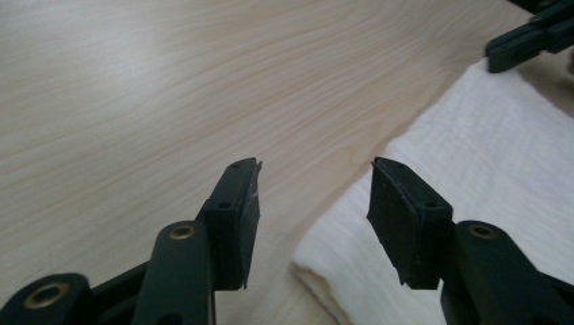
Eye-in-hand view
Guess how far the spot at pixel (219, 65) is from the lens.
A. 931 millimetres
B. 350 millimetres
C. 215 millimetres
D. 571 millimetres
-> C
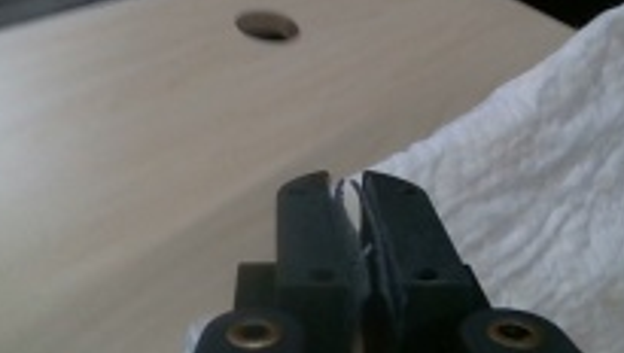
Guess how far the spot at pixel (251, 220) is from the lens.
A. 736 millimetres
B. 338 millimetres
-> B
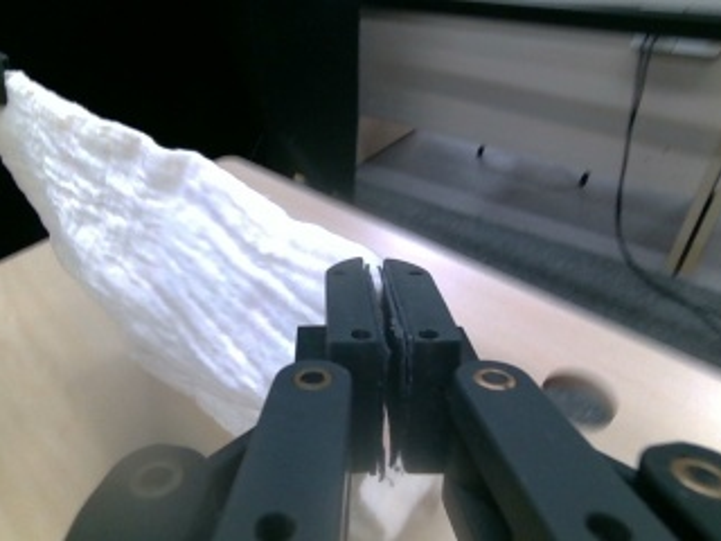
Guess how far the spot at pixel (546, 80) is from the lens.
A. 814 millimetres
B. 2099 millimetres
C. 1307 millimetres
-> C
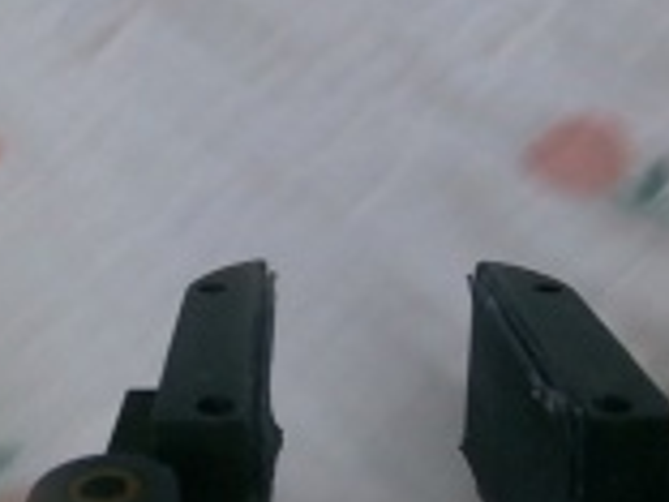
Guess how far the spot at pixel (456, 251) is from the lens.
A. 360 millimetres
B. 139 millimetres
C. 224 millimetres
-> B
